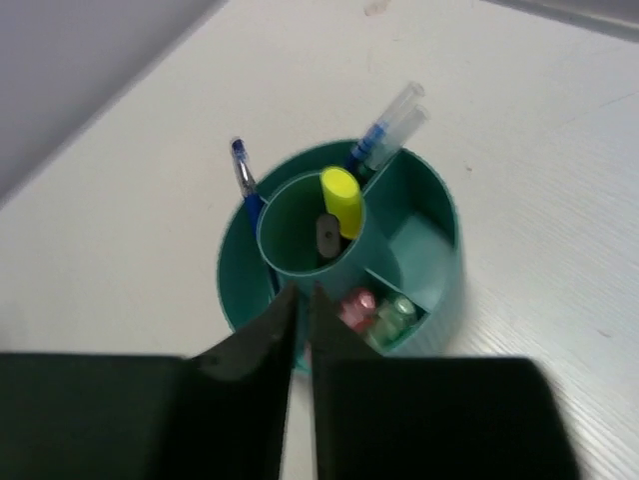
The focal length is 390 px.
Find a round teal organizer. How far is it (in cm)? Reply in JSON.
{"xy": [404, 252], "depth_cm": 28.2}
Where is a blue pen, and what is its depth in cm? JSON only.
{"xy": [254, 204], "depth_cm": 25.5}
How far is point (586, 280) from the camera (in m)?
0.254
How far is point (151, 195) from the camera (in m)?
0.458
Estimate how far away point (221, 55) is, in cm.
53.1
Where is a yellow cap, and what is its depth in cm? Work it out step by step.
Pixel: (340, 187)
Endpoints: (337, 167), (350, 239)
Apparent span = sqrt((350 - 337)**2 + (239 - 167)**2) = 73 px
True span ~ 3.7 cm
Depth = focal length * true span / apparent span = 390 * 3.7 / 73 = 19.8 cm
